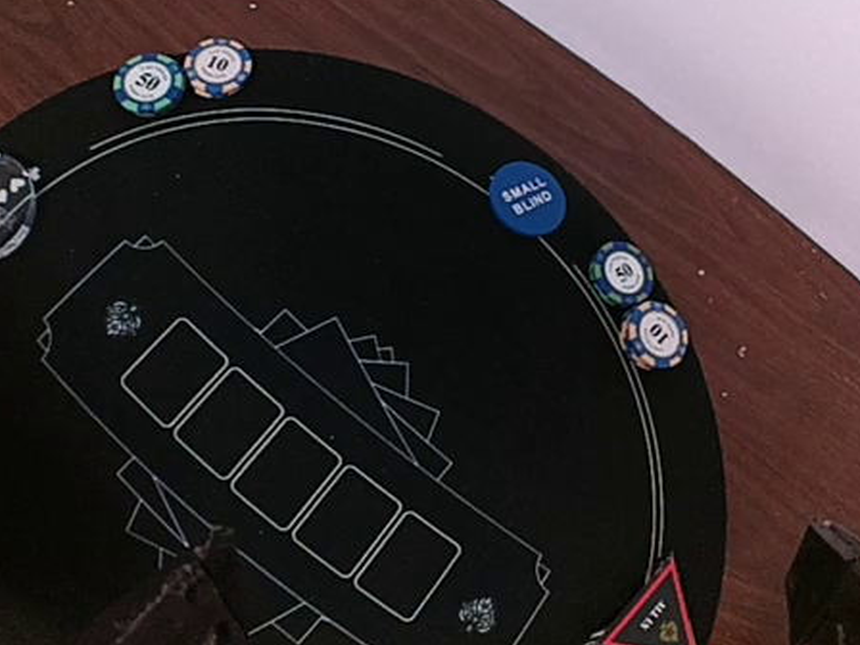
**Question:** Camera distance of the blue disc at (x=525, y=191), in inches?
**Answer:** 15.2 inches

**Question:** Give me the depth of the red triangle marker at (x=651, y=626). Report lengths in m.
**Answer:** 0.289 metres

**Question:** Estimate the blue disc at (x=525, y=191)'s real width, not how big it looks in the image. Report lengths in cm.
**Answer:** 4.5 centimetres

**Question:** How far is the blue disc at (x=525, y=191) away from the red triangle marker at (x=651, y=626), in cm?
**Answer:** 25.6 centimetres

